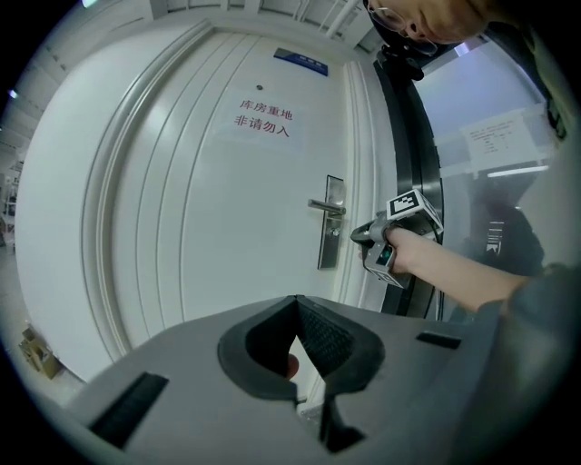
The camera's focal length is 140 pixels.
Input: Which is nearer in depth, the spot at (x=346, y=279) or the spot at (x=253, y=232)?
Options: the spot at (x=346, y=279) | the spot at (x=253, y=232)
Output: the spot at (x=253, y=232)
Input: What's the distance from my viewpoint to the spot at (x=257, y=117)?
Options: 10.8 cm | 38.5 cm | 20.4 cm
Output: 38.5 cm
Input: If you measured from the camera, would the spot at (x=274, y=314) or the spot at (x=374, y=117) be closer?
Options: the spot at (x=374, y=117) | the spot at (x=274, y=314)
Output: the spot at (x=274, y=314)
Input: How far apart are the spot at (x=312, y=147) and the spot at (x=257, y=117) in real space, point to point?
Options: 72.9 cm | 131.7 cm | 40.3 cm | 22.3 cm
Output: 22.3 cm
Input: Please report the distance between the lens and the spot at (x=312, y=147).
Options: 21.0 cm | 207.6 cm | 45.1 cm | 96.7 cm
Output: 45.1 cm
